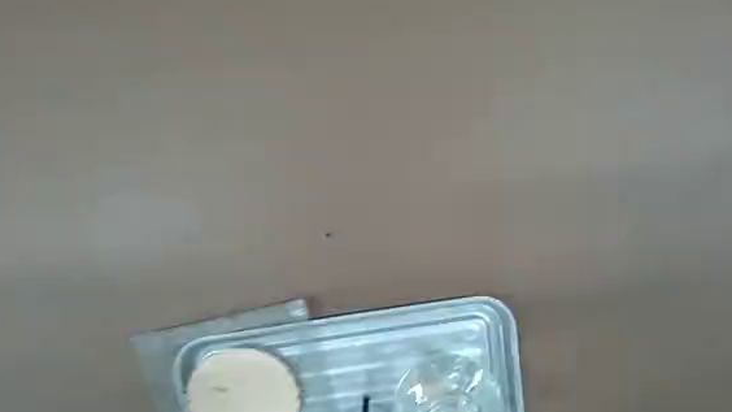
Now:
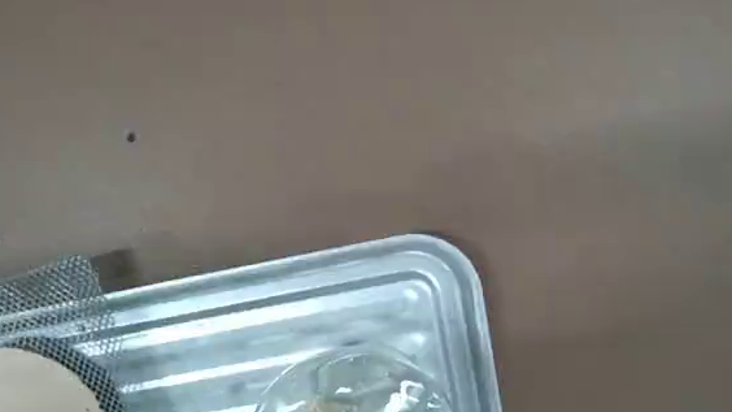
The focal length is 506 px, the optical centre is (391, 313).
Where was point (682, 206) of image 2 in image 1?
[617, 285]
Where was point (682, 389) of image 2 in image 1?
[616, 384]
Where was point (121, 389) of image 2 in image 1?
[300, 375]
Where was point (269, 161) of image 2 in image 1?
[400, 252]
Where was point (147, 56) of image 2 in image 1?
[340, 194]
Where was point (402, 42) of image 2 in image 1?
[477, 195]
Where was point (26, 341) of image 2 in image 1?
[251, 345]
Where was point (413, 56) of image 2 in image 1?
[482, 203]
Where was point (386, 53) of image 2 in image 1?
[468, 200]
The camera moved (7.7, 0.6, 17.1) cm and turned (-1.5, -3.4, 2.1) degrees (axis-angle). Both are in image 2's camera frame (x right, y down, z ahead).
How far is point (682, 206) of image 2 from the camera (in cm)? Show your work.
In image 1: (617, 285)
Lens distortion: small
With the camera's turn undone = (617, 285) rotated by (1.5, 3.4, -2.1) degrees = (653, 262)
Disparity in y = 262 - 206 = 56 px
Pixels from centre = 262 - 313 = -51 px
Depth = (focal length · move down - pixels from centre · move ahead) / disparity = (506 · 0.6 - (-51) · 17.1) / 56 = (303.6 - (-872.1)) / 56 = 1175.7 / 56 = 21.0 cm
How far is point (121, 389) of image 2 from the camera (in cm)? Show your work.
In image 1: (300, 375)
Lens distortion: small
With the camera's turn undone = (300, 375) rotated by (1.5, 3.4, -2.1) degrees = (333, 364)
Disparity in x = 333 - 121 = 212 px
Pixels from centre = 333 - 391 = -58 px
Depth = (focal length · move right - pixels from centre · move ahead) / disparity = (506 · 7.7 - (-58) · 17.1) / 212 = (3896.2 - (-991.8)) / 212 = 4888 / 212 = 23.1 cm
